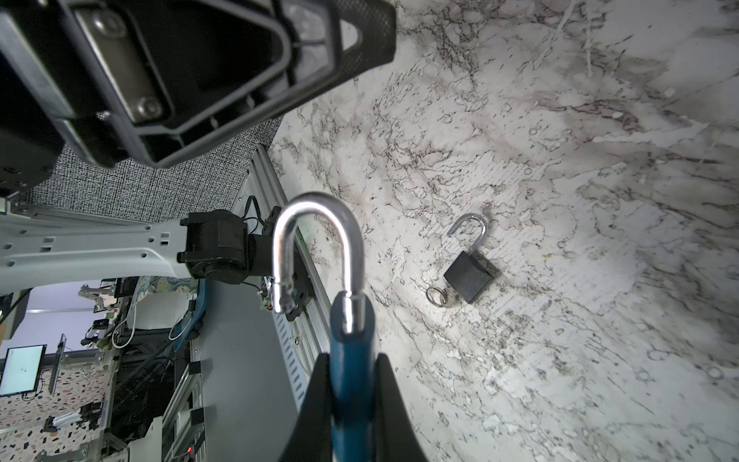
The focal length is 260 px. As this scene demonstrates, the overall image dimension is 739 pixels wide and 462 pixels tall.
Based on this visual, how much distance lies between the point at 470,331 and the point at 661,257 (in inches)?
4.93

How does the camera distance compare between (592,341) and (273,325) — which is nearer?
(592,341)

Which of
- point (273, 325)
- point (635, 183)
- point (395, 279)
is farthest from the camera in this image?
point (273, 325)

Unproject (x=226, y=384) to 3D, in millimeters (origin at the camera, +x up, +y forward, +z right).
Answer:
(-317, 538, -275)

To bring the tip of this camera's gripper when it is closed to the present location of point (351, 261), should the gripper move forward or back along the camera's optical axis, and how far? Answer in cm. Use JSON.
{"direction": "back", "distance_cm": 2.4}

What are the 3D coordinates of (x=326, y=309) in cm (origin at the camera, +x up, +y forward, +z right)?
(-11.2, 35.2, -4.4)

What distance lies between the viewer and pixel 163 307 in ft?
2.332

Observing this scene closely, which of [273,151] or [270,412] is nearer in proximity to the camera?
[270,412]

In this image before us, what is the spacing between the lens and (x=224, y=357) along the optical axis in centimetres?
57.2

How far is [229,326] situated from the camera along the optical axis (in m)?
0.578

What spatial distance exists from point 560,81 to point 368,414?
251mm

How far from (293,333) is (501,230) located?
12.67 inches

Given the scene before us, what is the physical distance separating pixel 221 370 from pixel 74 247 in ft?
1.306

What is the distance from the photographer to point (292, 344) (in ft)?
1.280

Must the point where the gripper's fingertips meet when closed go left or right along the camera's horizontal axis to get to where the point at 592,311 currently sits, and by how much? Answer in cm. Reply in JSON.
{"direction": "right", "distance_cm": 15.2}

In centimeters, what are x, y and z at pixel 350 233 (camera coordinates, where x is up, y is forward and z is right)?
(-0.3, 7.0, -0.2)

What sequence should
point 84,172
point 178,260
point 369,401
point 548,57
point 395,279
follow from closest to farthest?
point 369,401 < point 548,57 < point 395,279 < point 178,260 < point 84,172

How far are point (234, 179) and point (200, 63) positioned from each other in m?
0.628

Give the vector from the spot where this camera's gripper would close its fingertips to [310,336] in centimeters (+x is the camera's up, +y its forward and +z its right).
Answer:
(-10.1, 27.1, -6.7)

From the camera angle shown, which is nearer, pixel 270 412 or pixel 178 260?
pixel 178 260

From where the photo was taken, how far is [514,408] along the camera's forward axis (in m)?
0.187

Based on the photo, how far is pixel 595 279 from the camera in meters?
0.167

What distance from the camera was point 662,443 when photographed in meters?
0.139

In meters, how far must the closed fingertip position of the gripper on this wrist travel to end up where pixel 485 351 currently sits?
0.159

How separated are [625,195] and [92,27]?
10.36 inches

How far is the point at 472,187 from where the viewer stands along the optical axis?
0.235 metres

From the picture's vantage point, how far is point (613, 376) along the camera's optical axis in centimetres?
15.5
